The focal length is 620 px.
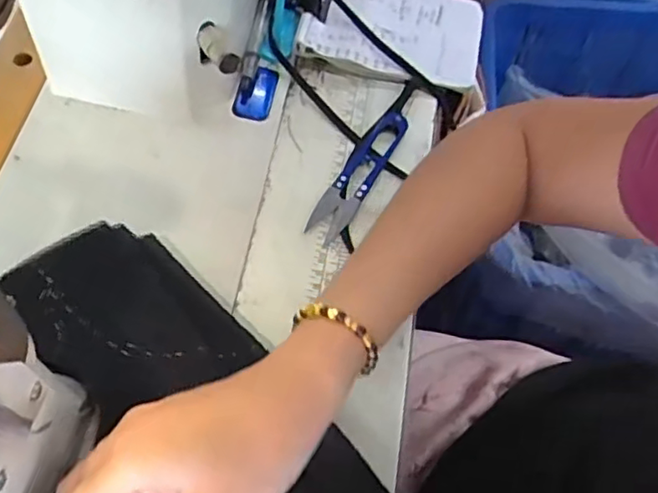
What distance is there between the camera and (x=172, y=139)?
1.499 ft

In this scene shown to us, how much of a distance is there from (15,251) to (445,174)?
0.913 feet

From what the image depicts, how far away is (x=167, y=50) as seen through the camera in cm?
41.0

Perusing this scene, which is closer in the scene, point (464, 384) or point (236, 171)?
point (236, 171)

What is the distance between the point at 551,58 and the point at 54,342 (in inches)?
31.99

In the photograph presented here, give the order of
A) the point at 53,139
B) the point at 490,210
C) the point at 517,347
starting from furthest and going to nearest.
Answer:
the point at 517,347 → the point at 53,139 → the point at 490,210

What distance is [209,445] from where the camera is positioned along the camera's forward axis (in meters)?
0.24

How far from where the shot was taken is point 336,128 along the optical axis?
48.6 cm

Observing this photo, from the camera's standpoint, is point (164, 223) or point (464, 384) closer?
point (164, 223)

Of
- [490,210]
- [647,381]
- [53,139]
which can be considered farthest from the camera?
[647,381]

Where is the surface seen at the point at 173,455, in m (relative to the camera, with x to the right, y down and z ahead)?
(-0.060, 0.080, 0.237)

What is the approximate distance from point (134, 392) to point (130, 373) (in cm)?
1.2

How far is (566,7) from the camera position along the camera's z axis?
0.91 m

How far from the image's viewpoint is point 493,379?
56.7cm

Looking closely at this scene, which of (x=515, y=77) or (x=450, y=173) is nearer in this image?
(x=450, y=173)

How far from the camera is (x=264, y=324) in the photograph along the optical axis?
0.40 meters

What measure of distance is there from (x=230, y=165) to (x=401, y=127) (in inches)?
5.24

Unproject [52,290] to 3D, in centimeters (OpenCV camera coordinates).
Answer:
(-15.6, 2.5, 34.5)

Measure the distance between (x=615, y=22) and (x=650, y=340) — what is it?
479mm

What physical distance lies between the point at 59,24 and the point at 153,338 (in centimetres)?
22.5

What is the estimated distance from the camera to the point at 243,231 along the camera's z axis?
0.43 meters

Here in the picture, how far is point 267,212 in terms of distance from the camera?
1.455ft

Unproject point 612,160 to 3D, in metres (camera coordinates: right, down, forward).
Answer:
(0.150, -0.046, 0.336)
